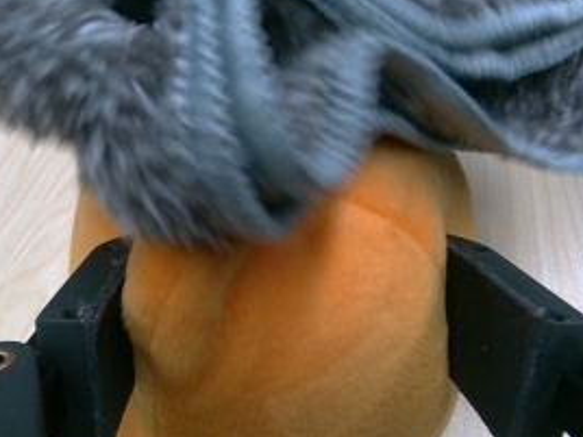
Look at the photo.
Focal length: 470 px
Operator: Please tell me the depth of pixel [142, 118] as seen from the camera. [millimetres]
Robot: 68 mm
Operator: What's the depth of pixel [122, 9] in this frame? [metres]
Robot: 0.080 m
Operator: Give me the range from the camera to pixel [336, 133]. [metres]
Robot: 0.069 m
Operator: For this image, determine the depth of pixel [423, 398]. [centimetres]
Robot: 8.3 cm
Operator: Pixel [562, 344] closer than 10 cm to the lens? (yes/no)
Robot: yes
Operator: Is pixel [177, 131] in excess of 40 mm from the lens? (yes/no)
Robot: yes
